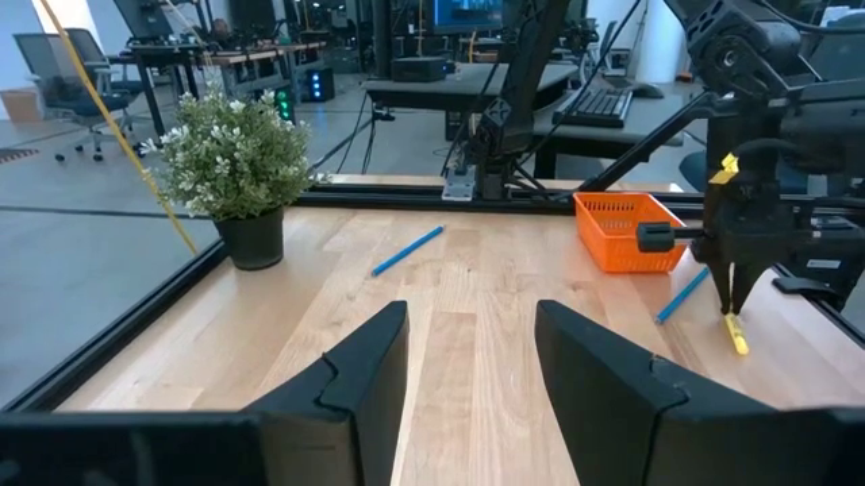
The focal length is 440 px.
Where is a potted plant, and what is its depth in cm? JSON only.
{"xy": [235, 176], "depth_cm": 46.8}
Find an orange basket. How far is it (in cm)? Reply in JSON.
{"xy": [611, 211], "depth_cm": 65.1}
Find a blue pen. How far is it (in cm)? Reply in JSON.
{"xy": [434, 234], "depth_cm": 65.6}
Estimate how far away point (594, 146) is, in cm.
95.5
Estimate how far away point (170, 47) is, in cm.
356.6
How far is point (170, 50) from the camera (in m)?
3.561
